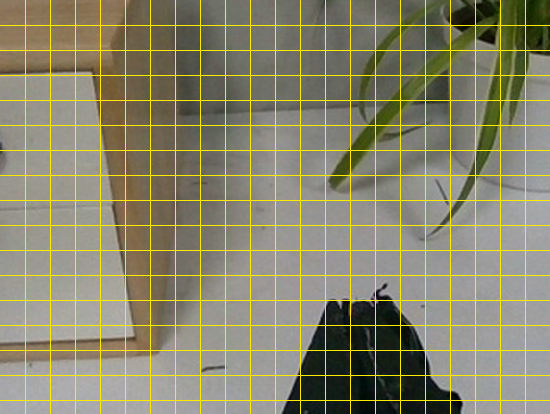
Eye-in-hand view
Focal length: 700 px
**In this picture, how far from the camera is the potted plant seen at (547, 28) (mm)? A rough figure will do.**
561

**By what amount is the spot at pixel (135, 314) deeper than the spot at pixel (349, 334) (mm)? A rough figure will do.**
326

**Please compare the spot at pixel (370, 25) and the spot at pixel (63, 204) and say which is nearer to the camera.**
spot at pixel (63, 204)

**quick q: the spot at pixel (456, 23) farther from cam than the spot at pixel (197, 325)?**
Yes

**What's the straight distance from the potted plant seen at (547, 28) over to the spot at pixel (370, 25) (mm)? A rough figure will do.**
157

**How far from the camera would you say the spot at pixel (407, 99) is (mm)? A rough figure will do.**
515

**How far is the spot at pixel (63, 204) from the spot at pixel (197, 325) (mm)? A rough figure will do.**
138

